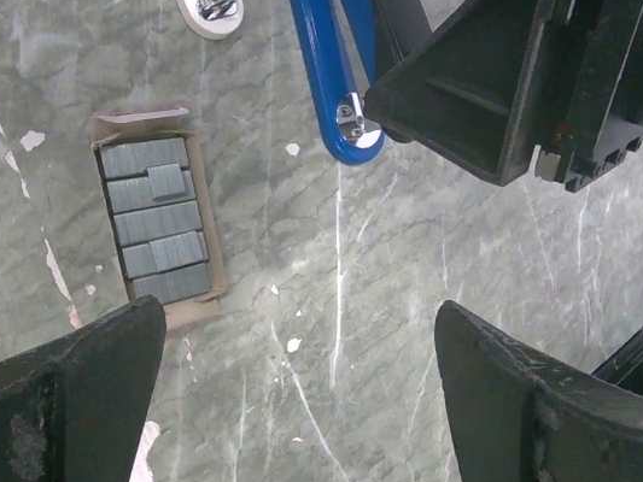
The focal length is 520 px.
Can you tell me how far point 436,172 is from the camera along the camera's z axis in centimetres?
30.7

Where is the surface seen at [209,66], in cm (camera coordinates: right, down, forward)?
(-5.0, -7.8, 23.2)

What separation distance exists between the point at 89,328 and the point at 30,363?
2.2 cm

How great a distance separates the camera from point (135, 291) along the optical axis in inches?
8.12

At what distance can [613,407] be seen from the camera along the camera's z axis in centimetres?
7.4

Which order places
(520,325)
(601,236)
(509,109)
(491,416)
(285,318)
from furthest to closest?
(601,236), (520,325), (285,318), (509,109), (491,416)

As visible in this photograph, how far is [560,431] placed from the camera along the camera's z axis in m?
0.07

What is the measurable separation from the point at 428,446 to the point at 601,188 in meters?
0.24

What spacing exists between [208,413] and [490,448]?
0.511ft

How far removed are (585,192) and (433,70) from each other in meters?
0.25

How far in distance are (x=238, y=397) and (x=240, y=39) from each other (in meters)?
0.16

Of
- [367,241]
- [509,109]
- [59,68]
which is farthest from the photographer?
[367,241]

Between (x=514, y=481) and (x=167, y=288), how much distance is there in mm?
158

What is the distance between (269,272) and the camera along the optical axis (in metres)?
0.25

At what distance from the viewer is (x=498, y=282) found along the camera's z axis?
33.5cm

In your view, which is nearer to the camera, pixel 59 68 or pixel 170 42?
pixel 59 68

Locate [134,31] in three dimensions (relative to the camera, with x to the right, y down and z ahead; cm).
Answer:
(-7.7, -8.7, 21.5)

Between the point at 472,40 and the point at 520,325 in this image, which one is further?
the point at 520,325

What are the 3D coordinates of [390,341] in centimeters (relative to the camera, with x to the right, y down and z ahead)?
(3.8, 5.5, 28.5)

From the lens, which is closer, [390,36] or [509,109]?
[509,109]

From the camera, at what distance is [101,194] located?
20.7cm

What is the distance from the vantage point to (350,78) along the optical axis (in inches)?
10.19

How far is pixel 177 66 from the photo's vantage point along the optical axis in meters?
0.23
